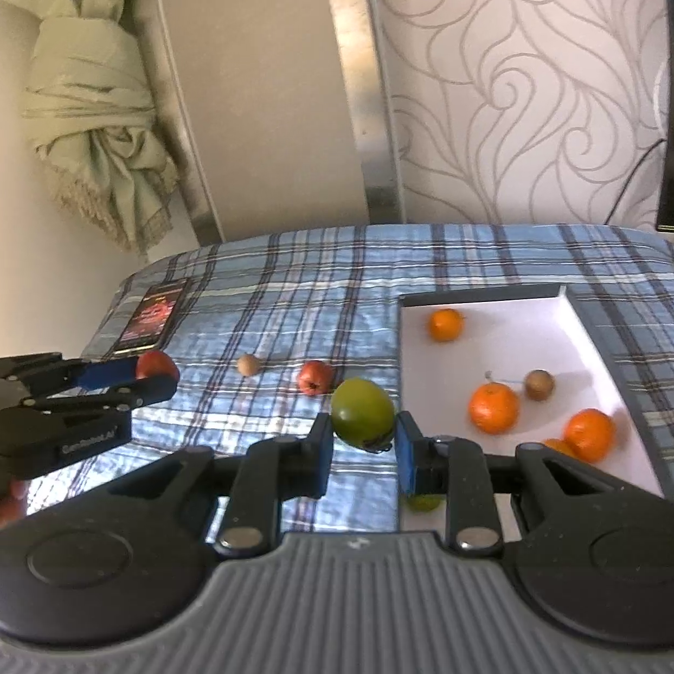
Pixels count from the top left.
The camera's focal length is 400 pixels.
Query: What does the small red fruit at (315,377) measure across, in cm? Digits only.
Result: 3.1
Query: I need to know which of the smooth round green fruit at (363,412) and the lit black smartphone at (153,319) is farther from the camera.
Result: lit black smartphone
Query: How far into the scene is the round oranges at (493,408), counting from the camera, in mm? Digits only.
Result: 281
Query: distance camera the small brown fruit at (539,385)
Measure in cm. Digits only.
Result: 30.2
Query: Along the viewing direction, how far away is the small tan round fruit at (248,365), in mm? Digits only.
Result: 392
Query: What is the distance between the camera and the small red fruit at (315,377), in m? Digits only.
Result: 0.355
